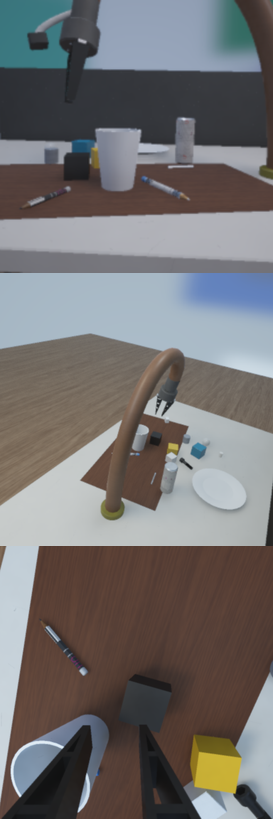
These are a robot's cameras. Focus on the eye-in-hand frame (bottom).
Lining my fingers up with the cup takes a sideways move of 4 inches left.
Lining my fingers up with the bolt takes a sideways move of 7 inches right.
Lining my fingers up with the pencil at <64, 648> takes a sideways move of 3 inches left.
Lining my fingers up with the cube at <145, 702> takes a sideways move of 1 inch right.
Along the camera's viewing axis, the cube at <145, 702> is 9 inches out.
